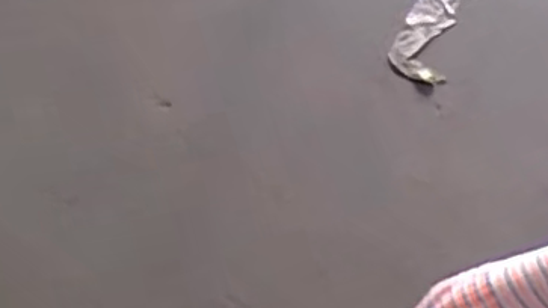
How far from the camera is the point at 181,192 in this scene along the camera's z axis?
1.698m

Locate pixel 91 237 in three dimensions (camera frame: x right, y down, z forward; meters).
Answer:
(-0.354, 0.161, 1.638)

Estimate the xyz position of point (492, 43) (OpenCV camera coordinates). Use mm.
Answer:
(460, -235, 1803)

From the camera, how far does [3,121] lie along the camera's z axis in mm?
1653

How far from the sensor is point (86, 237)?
64.43 inches

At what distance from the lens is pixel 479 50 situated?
1.792 metres

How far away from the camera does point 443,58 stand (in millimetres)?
1765

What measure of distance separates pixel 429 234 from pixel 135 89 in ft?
2.385

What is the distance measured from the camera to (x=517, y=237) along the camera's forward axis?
197.2 centimetres

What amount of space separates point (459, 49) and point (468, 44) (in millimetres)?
32

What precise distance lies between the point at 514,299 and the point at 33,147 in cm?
134.9

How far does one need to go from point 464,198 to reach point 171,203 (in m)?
0.655

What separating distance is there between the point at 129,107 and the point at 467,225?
2.649ft

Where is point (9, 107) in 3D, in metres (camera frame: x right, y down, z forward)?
(-0.520, -0.090, 1.642)

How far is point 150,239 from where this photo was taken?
170.1 centimetres

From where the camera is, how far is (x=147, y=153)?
1.623m

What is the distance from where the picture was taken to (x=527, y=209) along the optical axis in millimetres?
1951

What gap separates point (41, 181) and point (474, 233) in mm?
957
